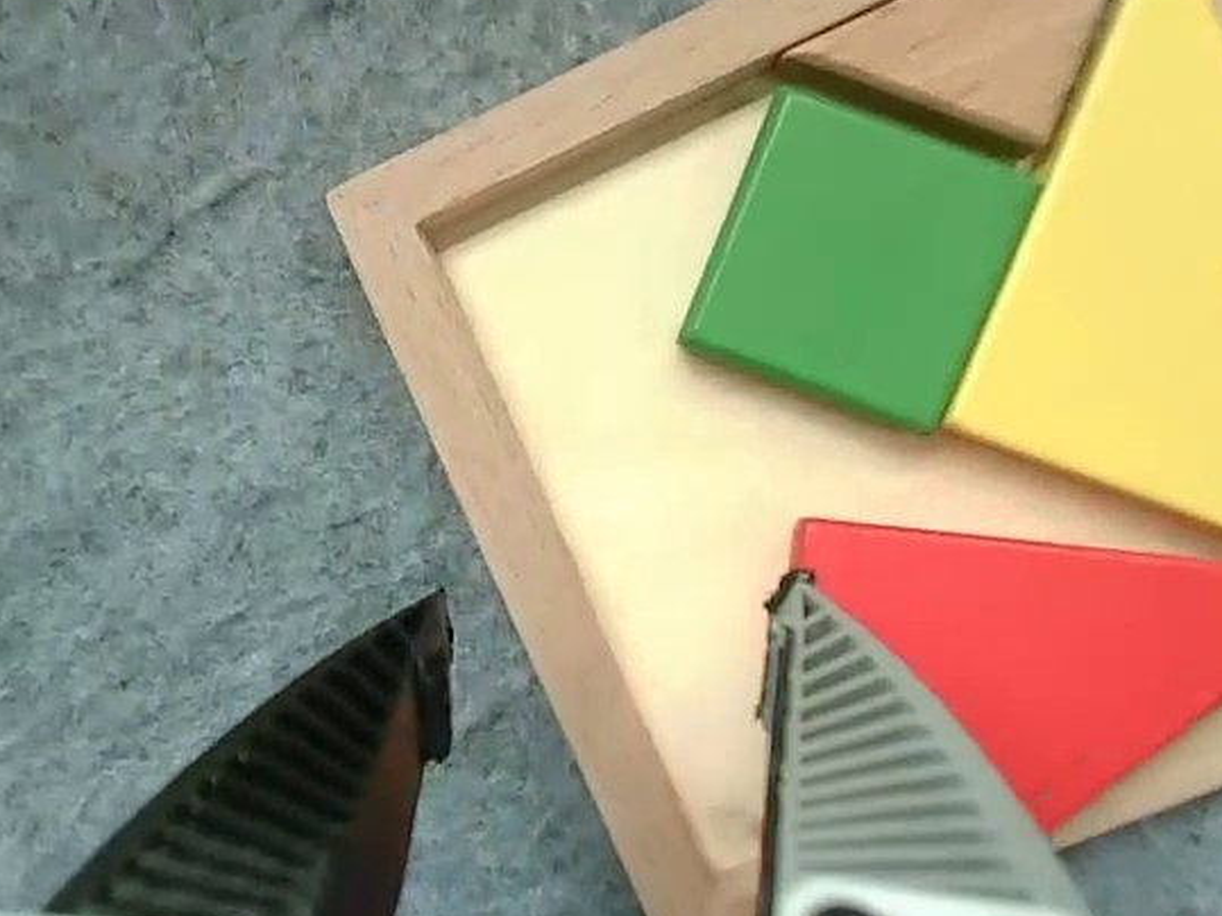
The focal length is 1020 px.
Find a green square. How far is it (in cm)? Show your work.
Location: (867, 236)
Endpoints: (810, 390), (910, 128)
Span in pixels = √((910 − 810)² + (390 − 128)²) = 280 px
True span ≈ 3.5 cm
Depth = focal length × true span / span in pixels = 1020 × 3.5 / 280 = 12.8 cm
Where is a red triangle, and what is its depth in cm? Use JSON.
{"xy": [1075, 656], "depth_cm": 13.4}
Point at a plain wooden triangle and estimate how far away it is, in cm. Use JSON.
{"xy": [985, 44], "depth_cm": 13.1}
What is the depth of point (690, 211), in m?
0.143
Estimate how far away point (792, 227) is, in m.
0.133
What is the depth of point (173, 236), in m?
0.153
